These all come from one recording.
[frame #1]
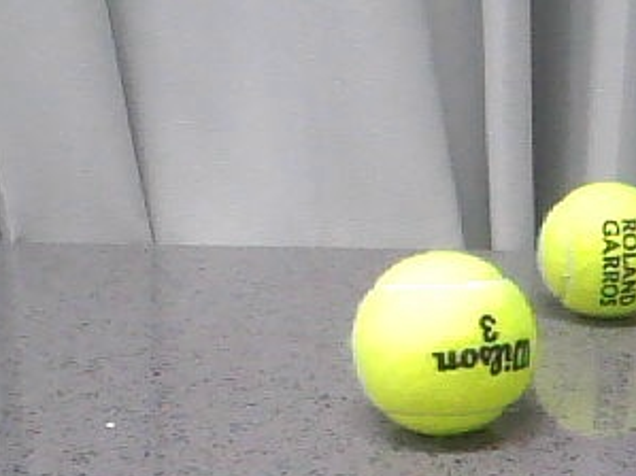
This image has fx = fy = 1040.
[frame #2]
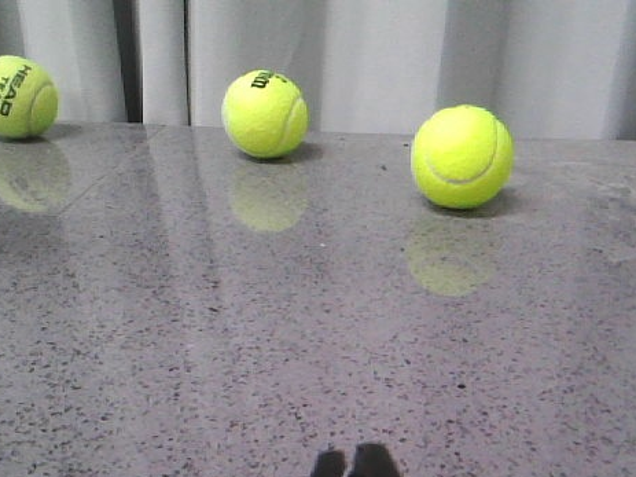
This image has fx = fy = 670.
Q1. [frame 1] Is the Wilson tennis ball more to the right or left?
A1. right

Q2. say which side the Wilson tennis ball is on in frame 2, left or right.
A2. right

